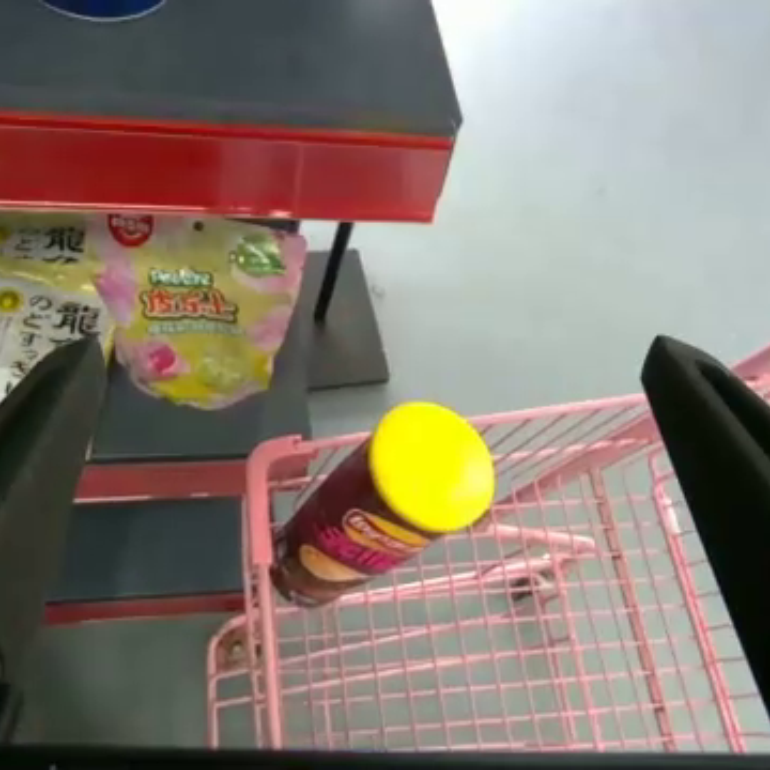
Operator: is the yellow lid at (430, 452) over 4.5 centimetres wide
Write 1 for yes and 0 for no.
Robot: 1
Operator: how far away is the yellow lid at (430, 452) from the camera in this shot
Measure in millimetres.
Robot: Approx. 333 millimetres
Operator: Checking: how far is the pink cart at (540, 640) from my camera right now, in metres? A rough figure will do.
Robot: Approx. 1.15 metres
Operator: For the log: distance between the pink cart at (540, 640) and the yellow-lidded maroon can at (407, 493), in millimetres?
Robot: Approx. 956 millimetres
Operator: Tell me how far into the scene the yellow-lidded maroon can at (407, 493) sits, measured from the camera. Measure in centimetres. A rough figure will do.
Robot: Approx. 33 centimetres
